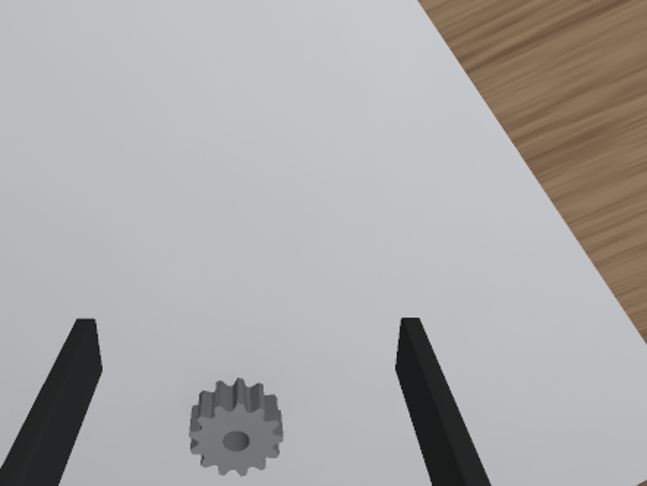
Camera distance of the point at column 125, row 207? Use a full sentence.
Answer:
The picture puts the point at column 125, row 207 at a depth of 23.1 cm.
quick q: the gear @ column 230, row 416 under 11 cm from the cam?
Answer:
no
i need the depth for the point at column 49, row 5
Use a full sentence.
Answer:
Looking through the camera, the point at column 49, row 5 is about 19.8 cm away.
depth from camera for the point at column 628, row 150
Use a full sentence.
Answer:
The range from the camera to the point at column 628, row 150 is 25.0 cm.
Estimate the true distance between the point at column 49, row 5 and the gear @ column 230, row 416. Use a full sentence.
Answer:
The direct distance between the point at column 49, row 5 and the gear @ column 230, row 416 works out to 17.2 cm.
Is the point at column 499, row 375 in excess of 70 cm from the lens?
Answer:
no
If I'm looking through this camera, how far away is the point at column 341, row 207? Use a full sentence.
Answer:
The point at column 341, row 207 appears at a camera distance of 24.3 cm.
